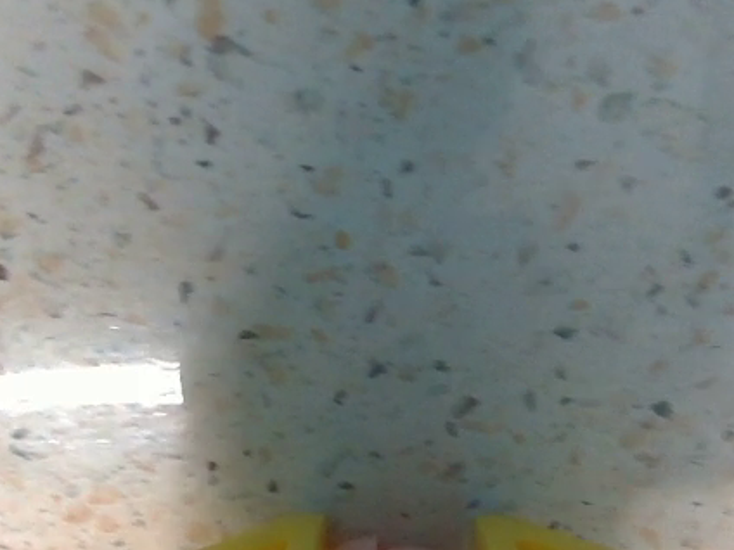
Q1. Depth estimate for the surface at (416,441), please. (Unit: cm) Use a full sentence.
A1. From the viewpoint of this photo, the surface at (416,441) is 8.7 cm away.

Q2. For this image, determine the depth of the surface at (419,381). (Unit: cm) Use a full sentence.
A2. Measured from the camera, the surface at (419,381) is 8.5 cm away.

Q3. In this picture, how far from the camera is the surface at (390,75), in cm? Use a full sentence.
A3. The surface at (390,75) has a depth from the camera of 7.3 cm.

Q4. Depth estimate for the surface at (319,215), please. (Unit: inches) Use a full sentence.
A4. Measured from the camera, the surface at (319,215) is 3.1 in away.

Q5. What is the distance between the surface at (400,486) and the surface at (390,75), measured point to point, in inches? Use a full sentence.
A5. The segment joining the surface at (400,486) and the surface at (390,75) has a length of 2.1 in.

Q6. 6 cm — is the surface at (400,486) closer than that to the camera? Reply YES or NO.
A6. NO.

